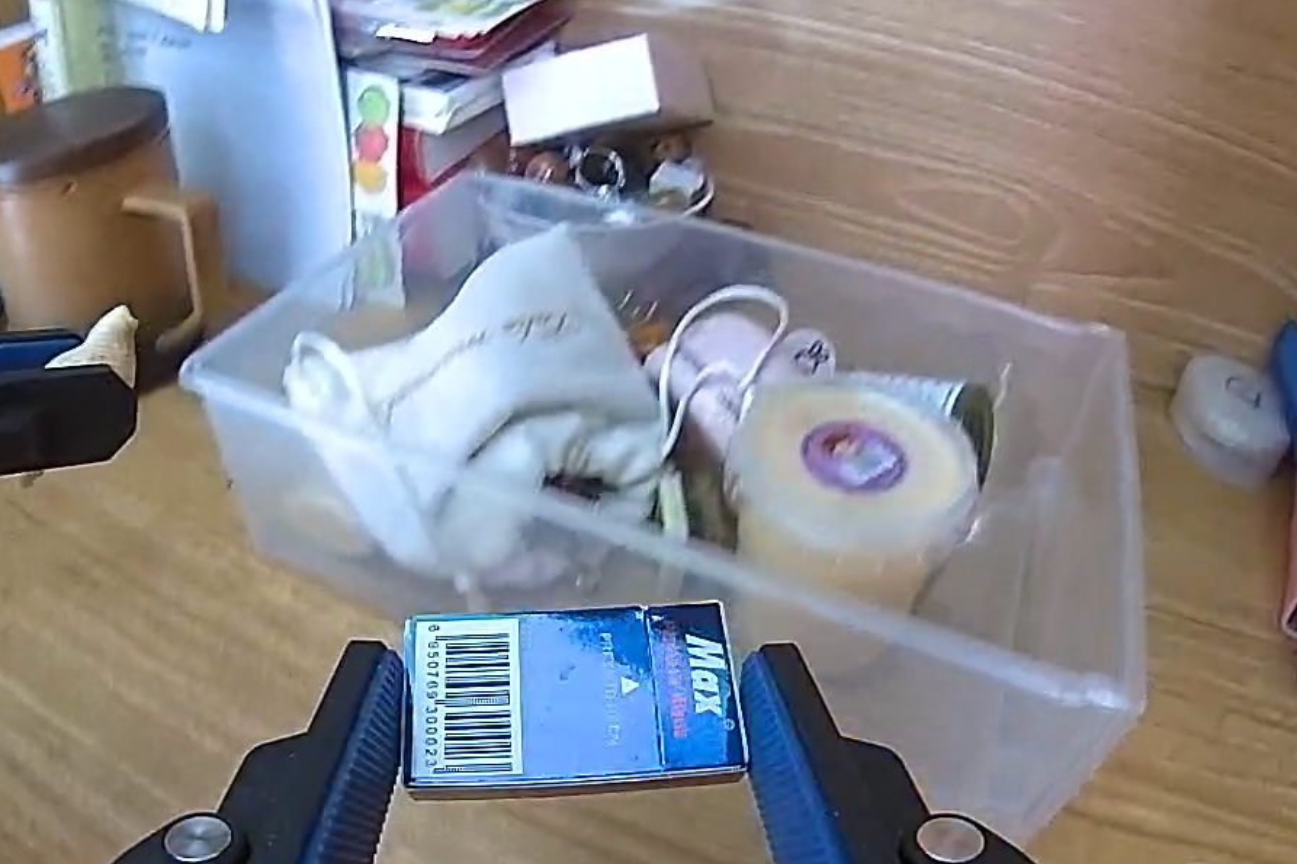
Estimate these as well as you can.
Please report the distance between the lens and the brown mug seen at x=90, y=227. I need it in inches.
11.7 in
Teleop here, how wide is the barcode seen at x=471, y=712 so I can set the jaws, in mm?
13 mm
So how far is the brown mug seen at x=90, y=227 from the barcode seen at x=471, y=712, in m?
0.271 m
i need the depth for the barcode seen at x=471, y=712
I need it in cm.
12.0 cm
